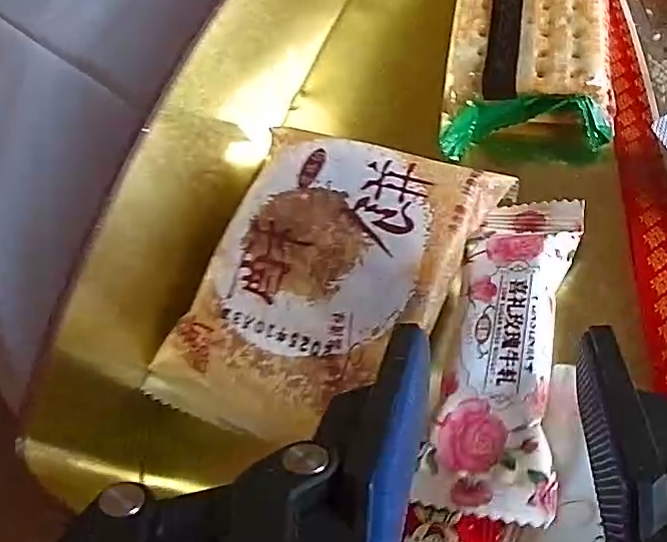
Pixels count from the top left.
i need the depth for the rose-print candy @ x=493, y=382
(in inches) About 5.0 inches.
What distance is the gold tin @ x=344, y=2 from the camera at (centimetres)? I'd estimate 20.9 centimetres.
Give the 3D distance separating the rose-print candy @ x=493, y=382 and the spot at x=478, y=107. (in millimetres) ~78 millimetres
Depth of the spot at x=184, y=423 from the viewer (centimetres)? The camera is 16.4 centimetres from the spot at x=184, y=423.
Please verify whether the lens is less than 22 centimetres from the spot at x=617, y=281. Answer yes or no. yes
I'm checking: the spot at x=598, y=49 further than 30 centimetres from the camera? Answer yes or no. no
